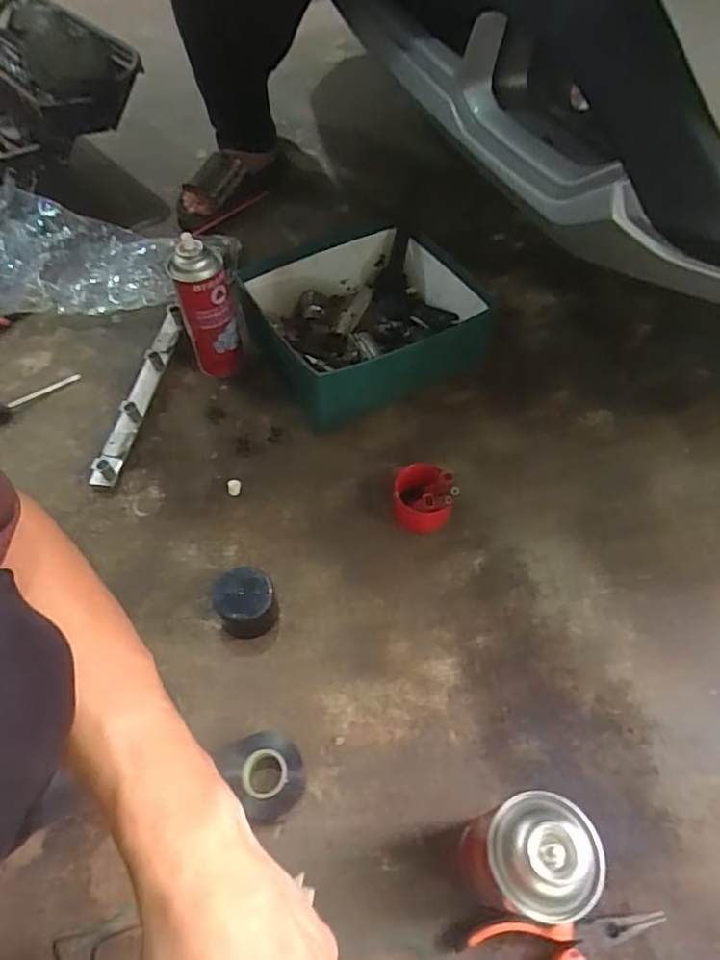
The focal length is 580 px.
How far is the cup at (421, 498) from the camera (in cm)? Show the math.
Edges: (425, 463), (425, 534)
True size ~ 8.0 cm
Size in pixels = 534 - 463 = 71 px
Distance = focal length * true size / size in pixels = 580 * 8.0 / 71 = 65.4 cm
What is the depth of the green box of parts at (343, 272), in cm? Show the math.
Edges: (268, 362), (464, 276)
True size ~ 29.3 cm
Size in pixels = sqrt((464 - 268)**2 + (362 - 276)**2) = 214 px
Distance = focal length * true size / size in pixels = 580 * 29.3 / 214 = 79.4 cm
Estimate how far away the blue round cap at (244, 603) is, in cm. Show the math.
Edges: (244, 566), (244, 639)
True size ~ 7.4 cm
Size in pixels = 639 - 566 = 73 px
Distance = focal length * true size / size in pixels = 580 * 7.4 / 73 = 58.8 cm
